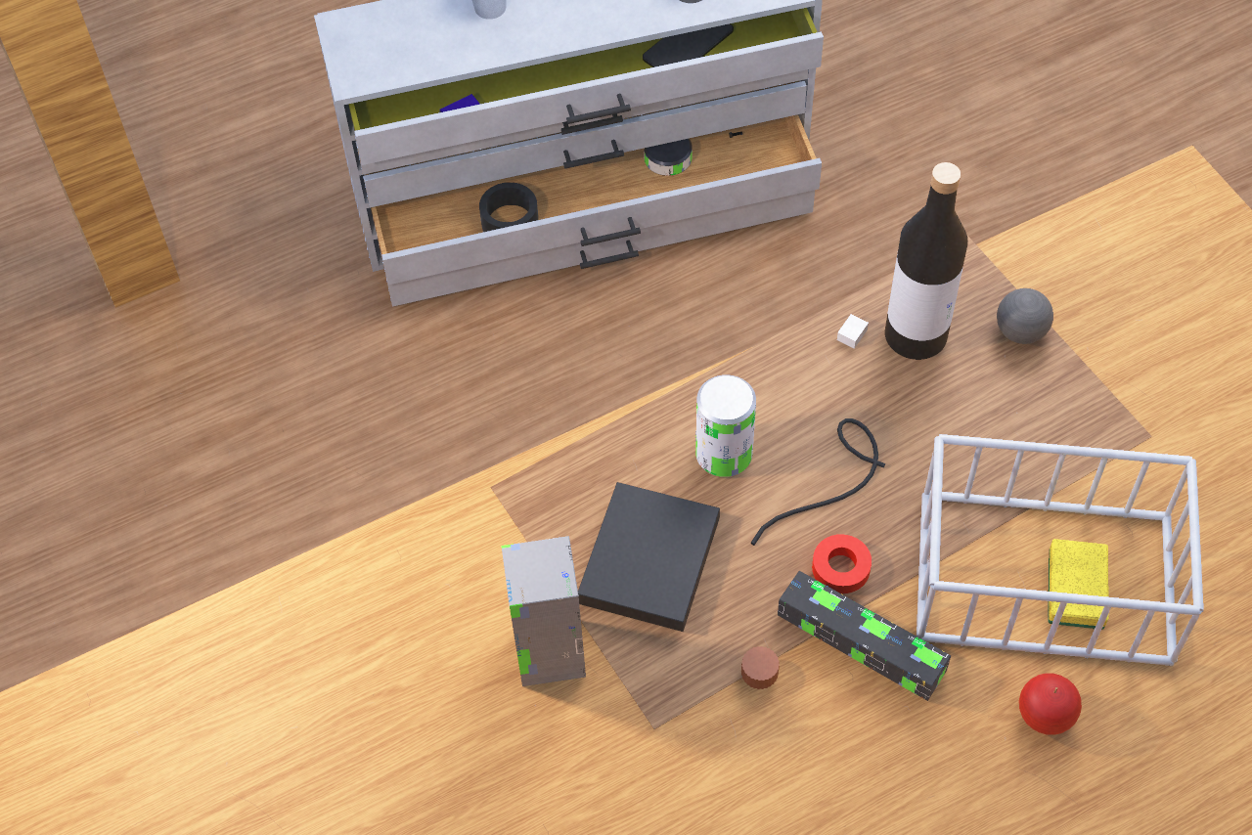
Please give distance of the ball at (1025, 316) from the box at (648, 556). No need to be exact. A straight line from the ball at (1025, 316) to the box at (648, 556) would be 0.5 m long.
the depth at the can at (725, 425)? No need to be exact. The camera is separated from the can at (725, 425) by 2.1 m.
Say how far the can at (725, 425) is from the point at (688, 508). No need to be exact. distance from the can at (725, 425) to the point at (688, 508) is roughly 0.1 m
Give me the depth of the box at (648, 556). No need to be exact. The camera is separated from the box at (648, 556) by 2.1 m.
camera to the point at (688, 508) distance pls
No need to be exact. From where the picture was taken, the point at (688, 508) is about 2.1 m away.
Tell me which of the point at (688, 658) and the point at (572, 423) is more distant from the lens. Of the point at (688, 658) and the point at (572, 423), the more remote from the camera is the point at (572, 423).
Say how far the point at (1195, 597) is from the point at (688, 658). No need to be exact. The actual distance between the point at (1195, 597) and the point at (688, 658) is close to 0.5 m.
